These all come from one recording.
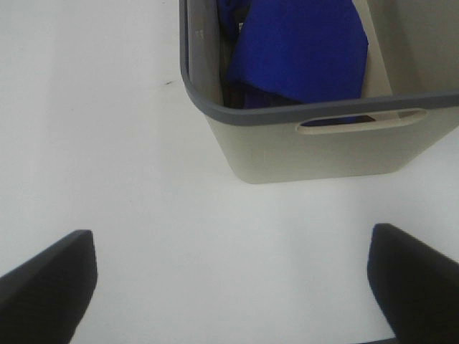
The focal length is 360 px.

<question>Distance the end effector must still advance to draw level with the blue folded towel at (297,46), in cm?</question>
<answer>33.5</answer>
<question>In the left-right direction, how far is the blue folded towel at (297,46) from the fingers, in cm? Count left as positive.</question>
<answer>-8.6</answer>
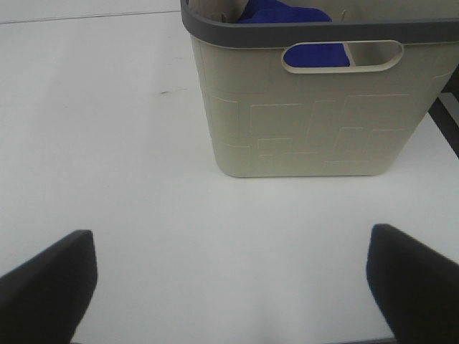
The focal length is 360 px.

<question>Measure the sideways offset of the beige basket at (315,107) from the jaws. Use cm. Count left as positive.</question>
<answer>-8.3</answer>
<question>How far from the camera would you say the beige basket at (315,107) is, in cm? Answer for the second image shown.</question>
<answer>32.7</answer>
